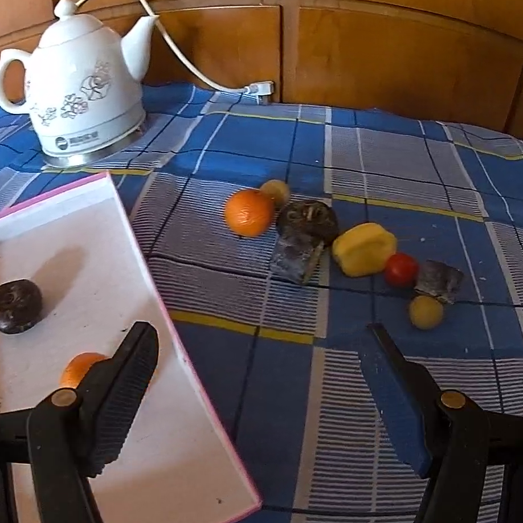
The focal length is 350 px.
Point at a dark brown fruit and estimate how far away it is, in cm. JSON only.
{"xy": [14, 305], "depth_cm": 19.7}
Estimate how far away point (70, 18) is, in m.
0.307
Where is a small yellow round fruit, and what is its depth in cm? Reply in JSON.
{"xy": [425, 310], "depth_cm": 21.3}
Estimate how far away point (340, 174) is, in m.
0.352
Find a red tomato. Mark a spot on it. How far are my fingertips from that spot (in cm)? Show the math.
Where the fingertips would meet: at (257, 325), depth ≈ 13.1 cm
Red tomato: at (400, 272), depth ≈ 23.8 cm
Forward = object depth − fingertip depth = 23.8 − 13.1 = 10.7 cm
Right of the fingertips ≈ 10.4 cm
Down from the fingertips ≈ -0.7 cm
Straight-line distance = √(forward² + right² + down²) = √(10.7² + 10.4² + (-0.7)²) = 14.9 cm
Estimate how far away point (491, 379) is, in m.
0.186
